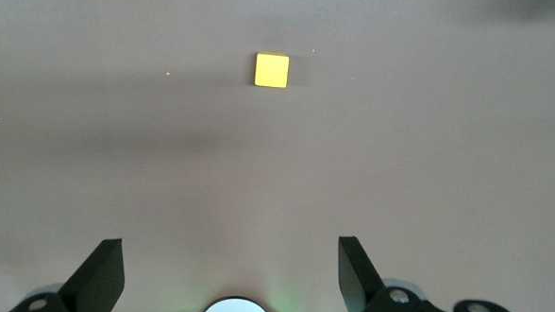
<question>Find: distance between gripper tips and the small yellow cube.
A) 119 millimetres
B) 227 millimetres
C) 825 millimetres
D) 432 millimetres</question>
<answer>D) 432 millimetres</answer>
